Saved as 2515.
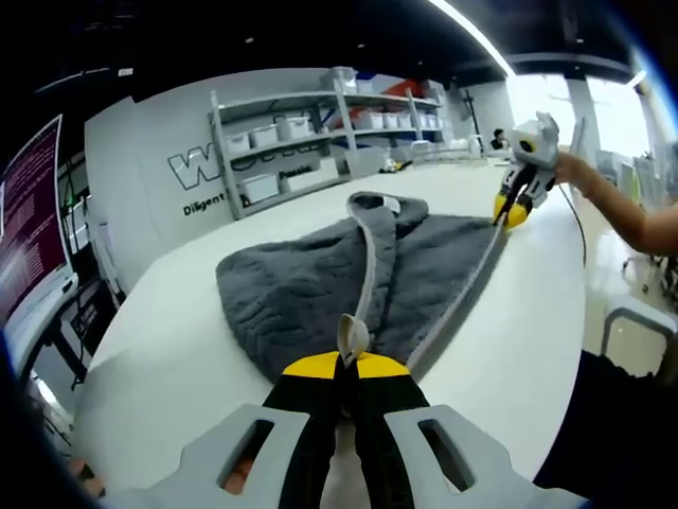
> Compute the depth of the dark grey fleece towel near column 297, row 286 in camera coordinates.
0.6 ft
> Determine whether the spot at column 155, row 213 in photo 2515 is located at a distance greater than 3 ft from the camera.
yes
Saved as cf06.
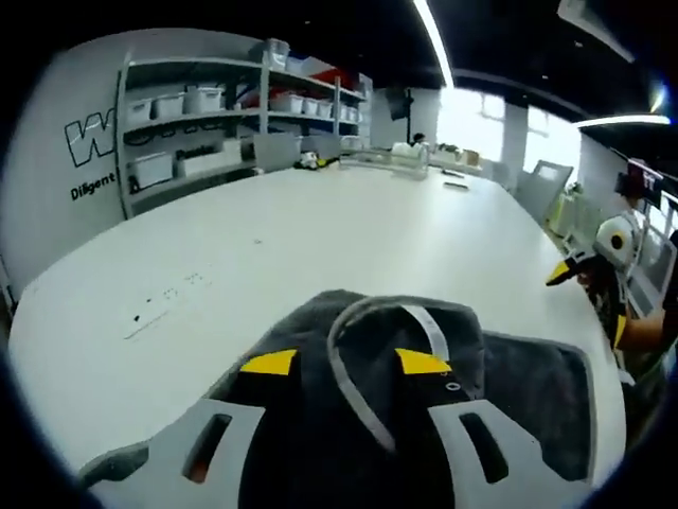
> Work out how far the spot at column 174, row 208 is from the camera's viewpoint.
1.8 ft
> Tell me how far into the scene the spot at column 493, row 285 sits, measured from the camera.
0.9 ft
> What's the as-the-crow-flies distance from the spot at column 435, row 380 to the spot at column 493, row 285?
0.8 ft
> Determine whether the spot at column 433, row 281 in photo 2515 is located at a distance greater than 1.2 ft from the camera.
no
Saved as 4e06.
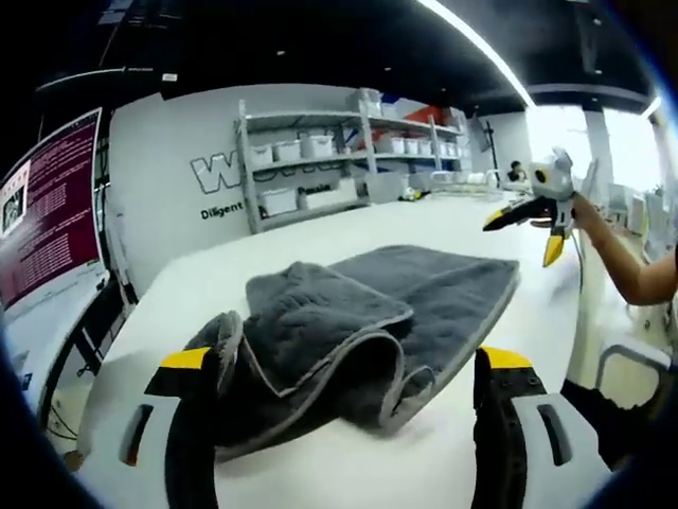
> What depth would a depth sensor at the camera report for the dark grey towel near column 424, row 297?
0.9 ft
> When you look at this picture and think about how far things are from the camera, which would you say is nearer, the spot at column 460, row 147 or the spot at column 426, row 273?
the spot at column 426, row 273
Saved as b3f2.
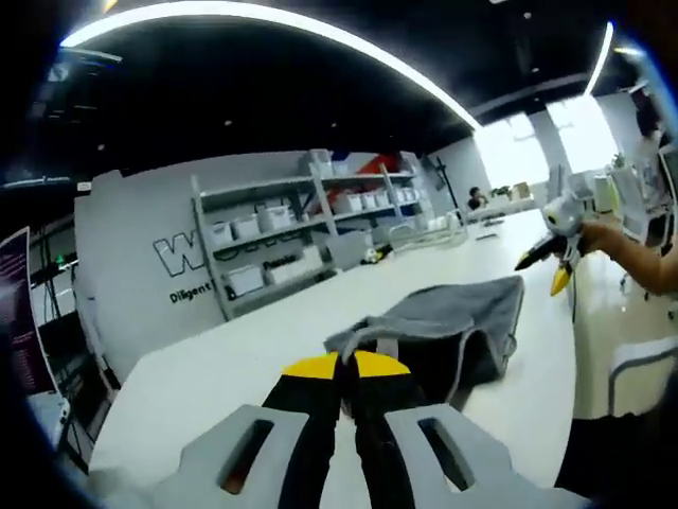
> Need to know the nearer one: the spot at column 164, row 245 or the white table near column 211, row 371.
the white table near column 211, row 371
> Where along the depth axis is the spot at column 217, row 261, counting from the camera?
8.0 ft
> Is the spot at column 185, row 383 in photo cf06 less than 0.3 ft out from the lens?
no
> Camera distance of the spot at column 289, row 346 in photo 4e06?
0.6 ft
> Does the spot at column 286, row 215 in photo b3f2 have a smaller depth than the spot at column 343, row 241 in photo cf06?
no
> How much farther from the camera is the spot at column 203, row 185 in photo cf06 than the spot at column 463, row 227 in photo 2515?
6.0 ft
